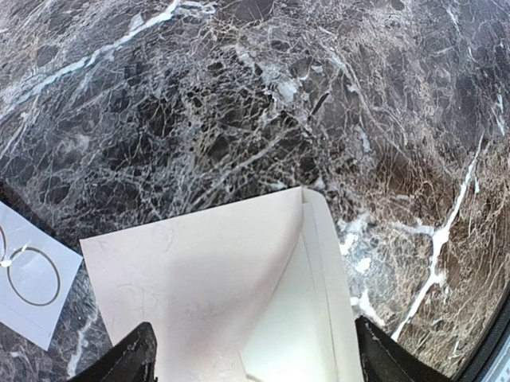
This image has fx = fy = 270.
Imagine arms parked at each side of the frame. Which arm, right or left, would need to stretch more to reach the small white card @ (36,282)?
right
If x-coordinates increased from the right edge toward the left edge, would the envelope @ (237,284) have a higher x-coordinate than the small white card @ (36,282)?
no
